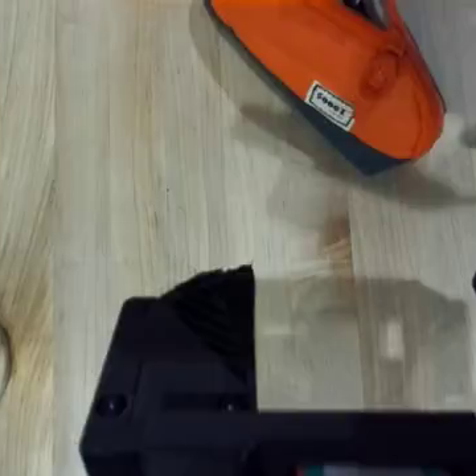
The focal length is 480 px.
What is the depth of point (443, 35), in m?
0.366
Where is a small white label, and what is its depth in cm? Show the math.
Location: (323, 99)
Endpoints: (308, 90), (354, 122)
Span in pixels = √((354 - 308)² + (122 - 90)²) = 56 px
Real span ≈ 3.8 cm
Depth = focal length · real span / span in pixels = 480 · 3.8 / 56 = 32.6 cm
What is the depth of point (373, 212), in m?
0.354
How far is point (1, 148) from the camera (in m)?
0.391
